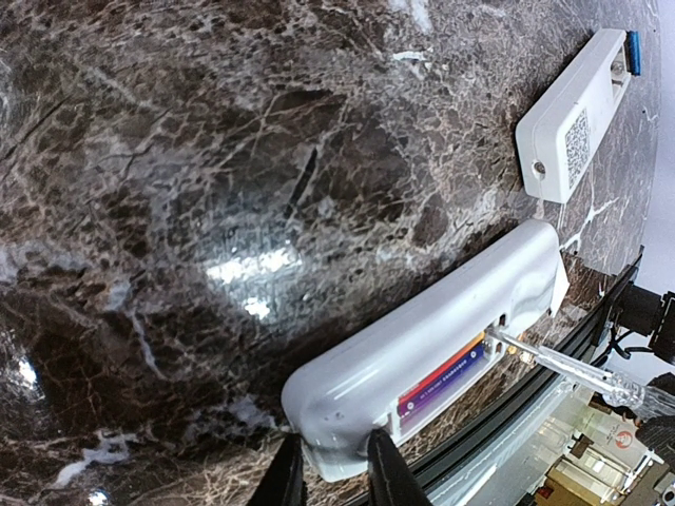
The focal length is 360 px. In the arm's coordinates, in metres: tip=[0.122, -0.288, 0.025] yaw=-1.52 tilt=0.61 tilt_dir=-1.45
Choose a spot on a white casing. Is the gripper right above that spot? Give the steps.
White casing: pixel (343, 394)
Going straight down, the gripper lands at: (337, 446)
Gap right in the image ≈ 0.003 m
Gap up in the image ≈ 0.019 m
Image right, in the arm's axes = (cos(yaw), sin(yaw)) = (cos(-1.52), sin(-1.52)) = (0.051, -0.999)
Image up, in the arm's axes = (-sin(yaw), cos(yaw)) = (0.999, 0.051)
Move = gap right · image right + gap up · image up = 0.003 · (0.051, -0.999) + 0.019 · (0.999, 0.051) = (0.019, -0.002) m
Goal = tip + move = (0.122, -0.288) + (0.019, -0.002) = (0.141, -0.290) m
Length of the move = √(0.019² + (-0.002)²) = 0.019 m
Lined up (within 0.02 m)? 0.019 < 0.02, so yes
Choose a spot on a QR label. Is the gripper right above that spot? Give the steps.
QR label: pixel (577, 139)
Going straight down, the gripper lands at: (337, 446)
Gap right in the image ≈ 0.116 m
Gap up in the image ≈ 0.081 m
Image right, in the arm's axes = (cos(yaw), sin(yaw)) = (cos(-1.52), sin(-1.52)) = (0.051, -0.999)
Image up, in the arm's axes = (-sin(yaw), cos(yaw)) = (0.999, 0.051)
Move = gap right · image right + gap up · image up = 0.116 · (0.051, -0.999) + 0.081 · (0.999, 0.051) = (0.087, -0.112) m
Goal = tip + move = (0.122, -0.288) + (0.087, -0.112) = (0.209, -0.400) m
Length of the move = √(0.087² + (-0.112)²) = 0.142 m
Lined up (within 0.02 m)? 0.142 ≥ 0.02, so no
